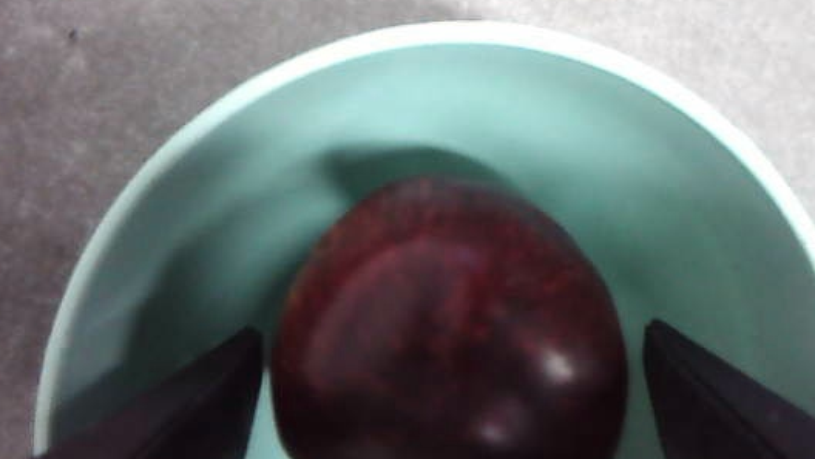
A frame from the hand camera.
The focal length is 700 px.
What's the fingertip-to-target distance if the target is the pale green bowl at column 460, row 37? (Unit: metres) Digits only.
0.053
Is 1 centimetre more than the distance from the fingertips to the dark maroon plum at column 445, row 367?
No.
